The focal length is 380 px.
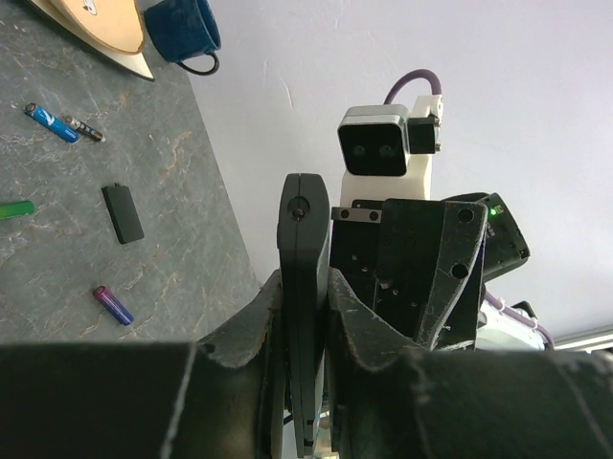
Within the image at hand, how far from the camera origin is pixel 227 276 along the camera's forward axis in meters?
0.606

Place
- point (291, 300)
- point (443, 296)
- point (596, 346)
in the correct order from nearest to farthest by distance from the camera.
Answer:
point (291, 300) < point (443, 296) < point (596, 346)

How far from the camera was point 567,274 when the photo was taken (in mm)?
783

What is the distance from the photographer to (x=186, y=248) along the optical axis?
0.490m

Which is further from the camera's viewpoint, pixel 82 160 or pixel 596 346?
pixel 596 346

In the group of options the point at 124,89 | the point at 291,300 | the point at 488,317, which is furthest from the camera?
the point at 124,89

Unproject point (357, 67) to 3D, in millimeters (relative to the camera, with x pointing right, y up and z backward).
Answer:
(86, 309, -708)

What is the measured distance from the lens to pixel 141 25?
1.467ft

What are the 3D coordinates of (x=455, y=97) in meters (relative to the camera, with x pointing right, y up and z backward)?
(0.272, 0.254, -0.711)

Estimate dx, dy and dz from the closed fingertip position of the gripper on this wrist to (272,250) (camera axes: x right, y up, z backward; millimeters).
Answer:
(-81, -22, -638)

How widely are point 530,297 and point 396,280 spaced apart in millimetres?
716

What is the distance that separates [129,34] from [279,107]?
33.9 centimetres

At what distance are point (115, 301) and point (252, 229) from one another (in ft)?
1.531

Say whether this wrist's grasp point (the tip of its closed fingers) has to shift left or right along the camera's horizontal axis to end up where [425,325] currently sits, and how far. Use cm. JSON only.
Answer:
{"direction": "right", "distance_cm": 5.6}

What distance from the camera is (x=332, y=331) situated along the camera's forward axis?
0.315 feet

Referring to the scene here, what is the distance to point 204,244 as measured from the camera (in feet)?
1.815

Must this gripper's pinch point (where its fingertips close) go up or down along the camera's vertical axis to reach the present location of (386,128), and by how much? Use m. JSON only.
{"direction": "up", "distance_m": 0.081}

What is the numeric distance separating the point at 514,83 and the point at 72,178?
2.419 feet

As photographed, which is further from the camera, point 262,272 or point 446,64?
point 262,272

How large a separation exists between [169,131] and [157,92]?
0.057 metres

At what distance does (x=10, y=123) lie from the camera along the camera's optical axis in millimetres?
268

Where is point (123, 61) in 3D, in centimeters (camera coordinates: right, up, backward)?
(-21.1, 18.8, -41.4)

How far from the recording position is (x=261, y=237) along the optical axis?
0.780 m

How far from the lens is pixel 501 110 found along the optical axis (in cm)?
71.2

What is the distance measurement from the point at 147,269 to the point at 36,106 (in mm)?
175

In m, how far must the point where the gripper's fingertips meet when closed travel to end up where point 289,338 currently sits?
0.042

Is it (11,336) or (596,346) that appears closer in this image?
(11,336)
